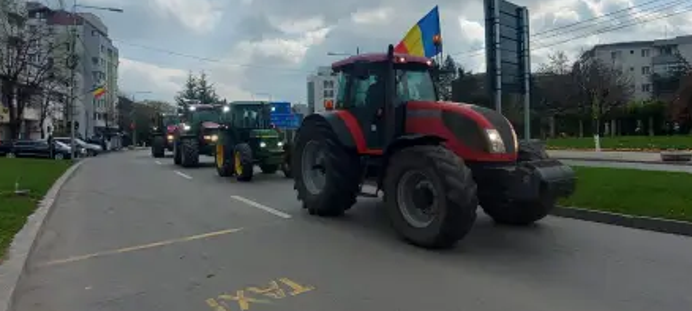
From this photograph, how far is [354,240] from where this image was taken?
7691 millimetres

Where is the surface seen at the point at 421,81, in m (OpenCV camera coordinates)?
(1.13, -1.11, 8.57)

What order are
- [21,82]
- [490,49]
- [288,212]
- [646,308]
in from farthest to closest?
[21,82], [490,49], [288,212], [646,308]

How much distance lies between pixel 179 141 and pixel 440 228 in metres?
18.9

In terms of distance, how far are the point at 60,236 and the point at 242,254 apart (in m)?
3.50

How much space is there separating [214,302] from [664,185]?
9065mm

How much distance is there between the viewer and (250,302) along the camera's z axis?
5214mm

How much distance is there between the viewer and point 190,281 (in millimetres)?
5981

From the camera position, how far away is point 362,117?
8852mm

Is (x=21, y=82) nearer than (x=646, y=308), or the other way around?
(x=646, y=308)

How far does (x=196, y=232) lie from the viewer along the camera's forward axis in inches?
341

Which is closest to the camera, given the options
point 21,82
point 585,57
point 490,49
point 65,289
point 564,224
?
point 65,289

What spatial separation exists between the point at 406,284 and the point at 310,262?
1.41 meters

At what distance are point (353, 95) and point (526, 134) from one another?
671 cm

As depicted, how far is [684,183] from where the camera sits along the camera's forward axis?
10750 mm

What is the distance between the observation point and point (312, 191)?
32.5ft

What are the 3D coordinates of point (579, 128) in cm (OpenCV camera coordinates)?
(2390, -275, 5792)

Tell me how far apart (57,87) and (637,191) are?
5833 cm

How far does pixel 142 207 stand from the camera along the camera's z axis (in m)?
11.6

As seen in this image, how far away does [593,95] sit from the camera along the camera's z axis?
2011 inches

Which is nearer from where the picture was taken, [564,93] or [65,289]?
[65,289]

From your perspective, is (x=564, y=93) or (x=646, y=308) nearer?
(x=646, y=308)

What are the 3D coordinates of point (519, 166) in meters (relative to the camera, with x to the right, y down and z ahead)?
(2.09, 0.13, 6.88)
